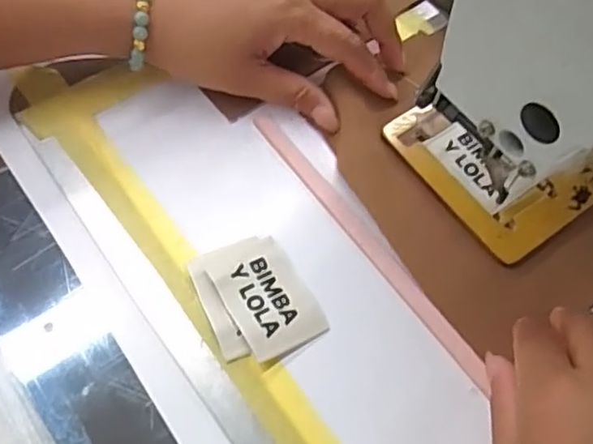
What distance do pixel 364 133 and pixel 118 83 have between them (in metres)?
0.147

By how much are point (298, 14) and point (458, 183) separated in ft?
0.421

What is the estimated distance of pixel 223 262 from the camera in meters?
0.324

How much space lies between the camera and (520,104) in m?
0.255

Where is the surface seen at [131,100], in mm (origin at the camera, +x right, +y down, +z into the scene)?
(-96, -71, 370)

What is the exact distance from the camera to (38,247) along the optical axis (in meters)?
0.326

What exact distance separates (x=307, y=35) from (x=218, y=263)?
131 mm

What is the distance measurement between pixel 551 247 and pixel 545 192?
34mm

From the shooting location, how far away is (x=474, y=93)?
274 mm

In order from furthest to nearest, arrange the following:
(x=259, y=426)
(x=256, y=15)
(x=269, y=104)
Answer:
(x=269, y=104) → (x=256, y=15) → (x=259, y=426)

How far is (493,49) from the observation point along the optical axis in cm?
25.3

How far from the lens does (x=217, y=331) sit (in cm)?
30.9

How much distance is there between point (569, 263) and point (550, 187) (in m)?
0.046

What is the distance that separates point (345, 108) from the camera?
36.3cm

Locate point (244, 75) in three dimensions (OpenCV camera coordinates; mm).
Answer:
(-29, -83, 361)

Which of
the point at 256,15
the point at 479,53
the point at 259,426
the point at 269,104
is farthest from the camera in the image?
the point at 269,104

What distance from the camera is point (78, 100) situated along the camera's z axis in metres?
0.368

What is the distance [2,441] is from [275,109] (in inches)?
8.77

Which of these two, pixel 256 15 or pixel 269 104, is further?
pixel 269 104

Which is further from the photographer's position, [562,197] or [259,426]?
[562,197]

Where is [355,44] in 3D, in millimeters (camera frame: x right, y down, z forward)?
(33, -98, 355)

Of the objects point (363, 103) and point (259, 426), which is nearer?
point (259, 426)

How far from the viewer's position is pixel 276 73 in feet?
1.178
